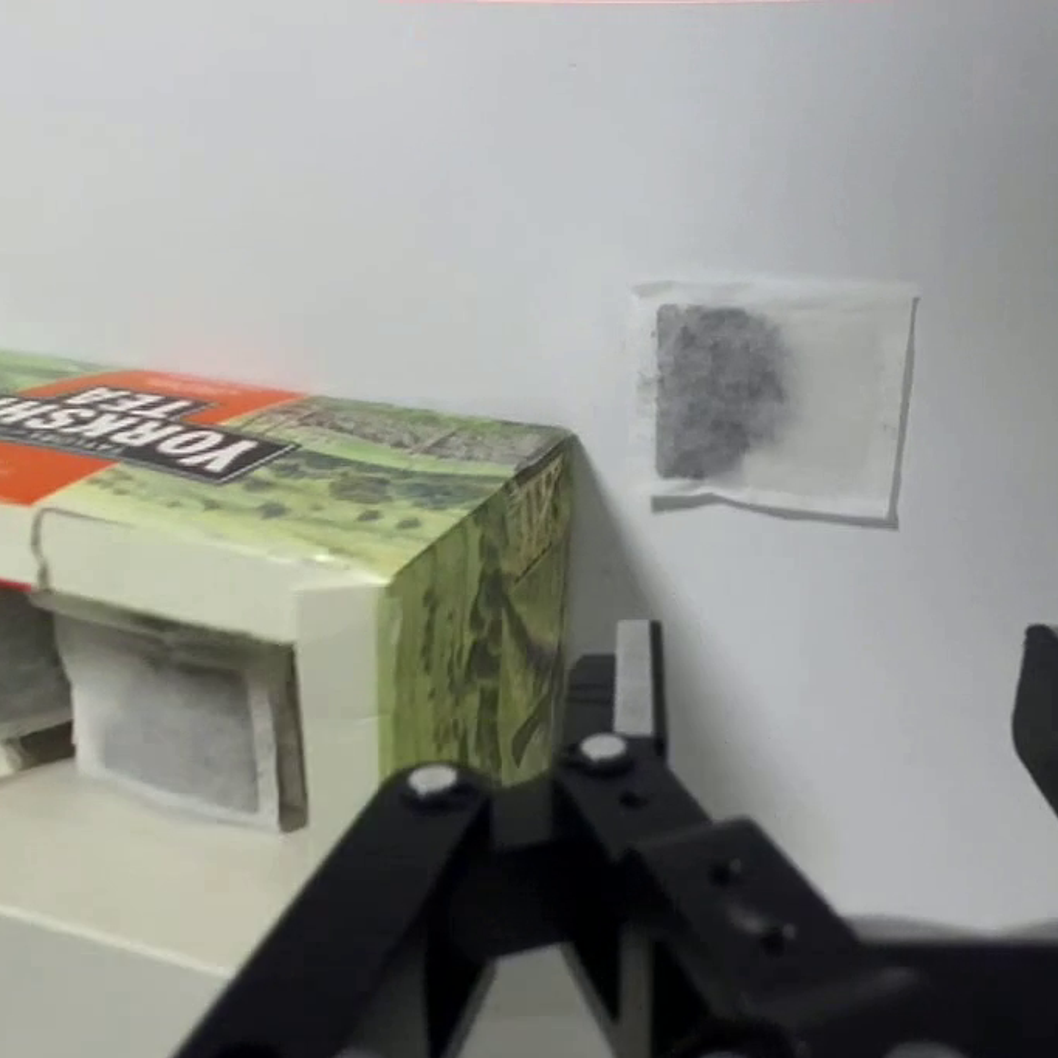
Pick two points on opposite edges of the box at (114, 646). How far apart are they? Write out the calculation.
True span ≈ 17.2 cm
Edges: (114, 369), (114, 947)
Span in pixels = 947 − 369 = 578 px
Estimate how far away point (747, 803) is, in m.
0.380
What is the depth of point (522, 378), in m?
0.341
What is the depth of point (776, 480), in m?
0.333
